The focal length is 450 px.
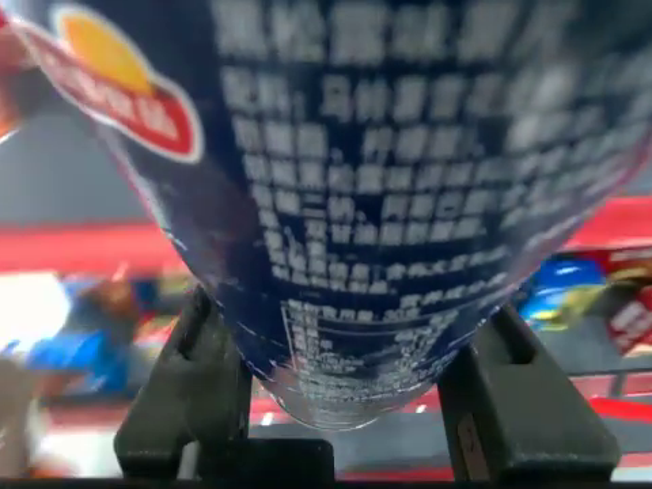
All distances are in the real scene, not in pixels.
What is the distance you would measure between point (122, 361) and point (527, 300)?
58.3cm

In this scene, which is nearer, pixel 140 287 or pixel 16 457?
pixel 16 457

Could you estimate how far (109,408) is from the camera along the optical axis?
0.613 meters

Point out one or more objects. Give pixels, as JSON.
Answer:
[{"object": "dark blue cylindrical chip can", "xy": [410, 204]}]

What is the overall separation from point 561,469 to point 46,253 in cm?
35.0

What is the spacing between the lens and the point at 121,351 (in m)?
0.645

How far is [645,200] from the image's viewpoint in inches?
13.98

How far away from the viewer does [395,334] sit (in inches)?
2.33

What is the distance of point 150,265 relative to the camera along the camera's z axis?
33.4cm

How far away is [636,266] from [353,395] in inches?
31.39

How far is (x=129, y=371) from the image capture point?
644 millimetres

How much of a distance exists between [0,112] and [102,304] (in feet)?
1.294

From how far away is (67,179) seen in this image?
0.339 m

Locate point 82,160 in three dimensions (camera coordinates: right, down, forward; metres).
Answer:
(-0.196, -0.067, 0.351)

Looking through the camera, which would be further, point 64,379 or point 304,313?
point 64,379

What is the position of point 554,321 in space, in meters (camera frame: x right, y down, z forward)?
(0.343, 0.115, 0.693)

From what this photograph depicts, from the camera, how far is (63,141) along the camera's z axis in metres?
0.363

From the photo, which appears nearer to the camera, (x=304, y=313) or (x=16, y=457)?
(x=304, y=313)
